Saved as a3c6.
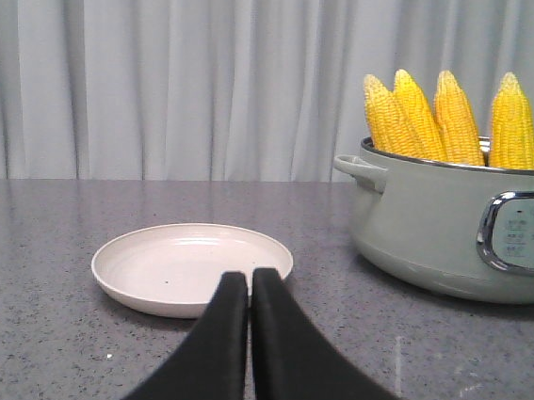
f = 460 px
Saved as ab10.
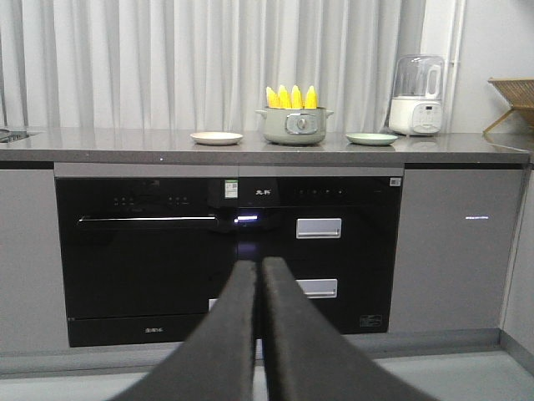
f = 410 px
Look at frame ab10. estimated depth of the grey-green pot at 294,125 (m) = 1.47
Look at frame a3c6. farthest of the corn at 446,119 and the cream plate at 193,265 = corn
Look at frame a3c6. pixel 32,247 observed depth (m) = 0.54
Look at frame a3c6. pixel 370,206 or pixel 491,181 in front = pixel 491,181
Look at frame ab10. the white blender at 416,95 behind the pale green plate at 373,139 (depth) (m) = 0.36
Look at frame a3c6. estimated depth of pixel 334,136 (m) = 0.93
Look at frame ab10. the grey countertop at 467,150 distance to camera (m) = 1.55
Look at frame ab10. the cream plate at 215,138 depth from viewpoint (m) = 1.60
